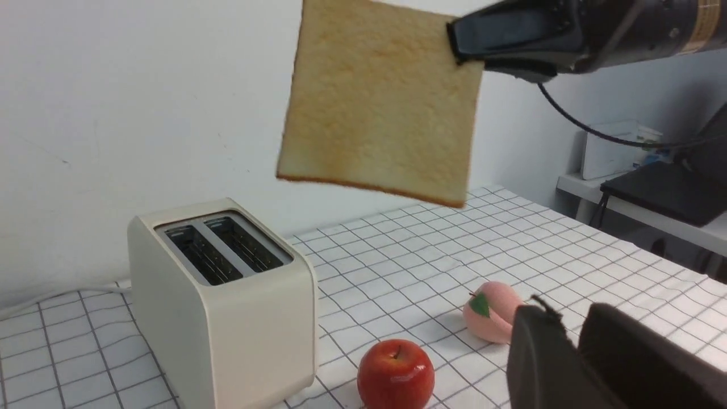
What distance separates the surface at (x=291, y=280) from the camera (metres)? 0.472 m
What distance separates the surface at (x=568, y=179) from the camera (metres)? 1.278 m
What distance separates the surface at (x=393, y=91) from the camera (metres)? 0.305 m
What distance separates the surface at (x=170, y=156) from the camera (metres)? 0.729 m
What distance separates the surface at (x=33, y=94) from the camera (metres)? 0.612 m
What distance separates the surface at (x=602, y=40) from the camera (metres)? 0.295 m
